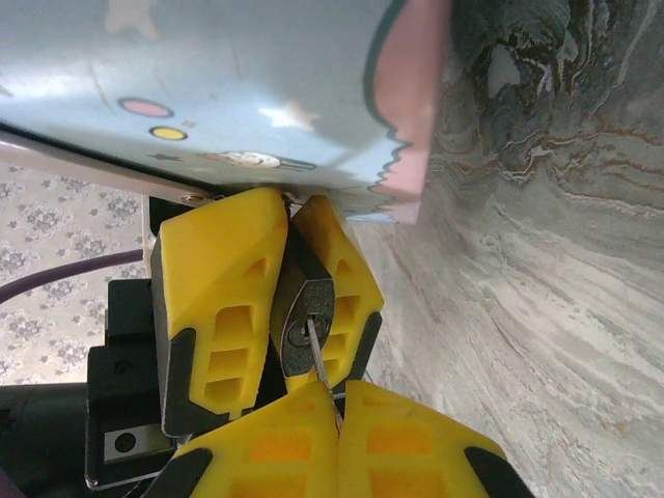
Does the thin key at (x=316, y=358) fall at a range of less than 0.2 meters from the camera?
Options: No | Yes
Yes
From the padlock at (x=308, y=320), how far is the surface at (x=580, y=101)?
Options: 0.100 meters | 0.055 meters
0.100 meters
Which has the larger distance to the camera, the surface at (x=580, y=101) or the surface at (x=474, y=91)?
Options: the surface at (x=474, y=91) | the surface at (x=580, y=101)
the surface at (x=474, y=91)
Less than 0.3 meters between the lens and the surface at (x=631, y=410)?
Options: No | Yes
Yes
